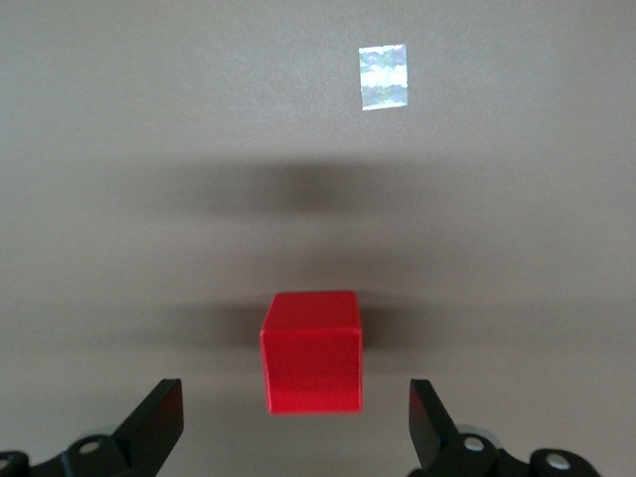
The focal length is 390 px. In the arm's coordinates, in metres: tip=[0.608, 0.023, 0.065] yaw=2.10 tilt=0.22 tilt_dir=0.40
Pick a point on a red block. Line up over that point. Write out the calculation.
Red block: pixel (312, 328)
Where the gripper would land: (301, 353)
Error right in the picture ≈ 0.006 m
Error up in the picture ≈ 0.012 m
Picture right, in the arm's axes = (cos(yaw), sin(yaw)) = (cos(2.10), sin(2.10)) = (-0.505, 0.863)
Picture up, in the arm's axes = (-sin(yaw), cos(yaw)) = (-0.863, -0.505)
Move = error right · picture right + error up · picture up = 0.006 · (-0.505, 0.863) + 0.012 · (-0.863, -0.505) = (-0.013, -0.001) m
Target = tip + move = (0.608, 0.023) + (-0.013, -0.001) = (0.595, 0.022) m
Length of the move = √((-0.013)² + (-0.001)²) = 0.013 m
Already lined up (within 0.02 m)? 0.013 < 0.02, so yes
